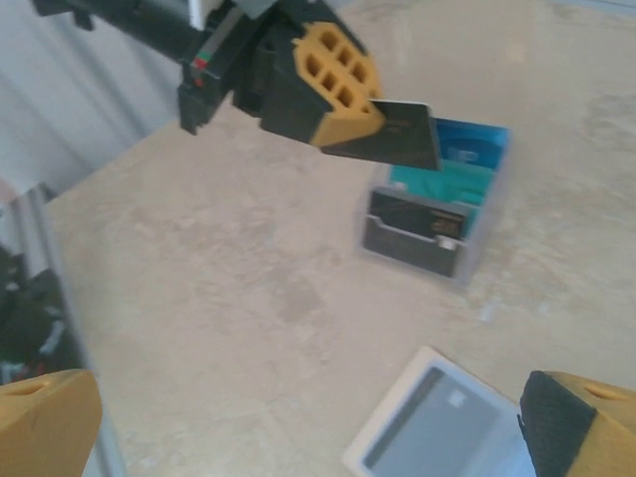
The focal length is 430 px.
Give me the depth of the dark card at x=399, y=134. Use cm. 23.9 centimeters
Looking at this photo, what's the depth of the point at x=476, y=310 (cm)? 34.3 centimeters
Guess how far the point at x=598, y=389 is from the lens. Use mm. 83 millimeters
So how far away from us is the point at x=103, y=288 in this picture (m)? 0.480 meters
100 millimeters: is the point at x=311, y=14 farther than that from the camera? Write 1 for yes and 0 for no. 1
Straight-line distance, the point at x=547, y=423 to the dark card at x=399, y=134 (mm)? 180 millimeters
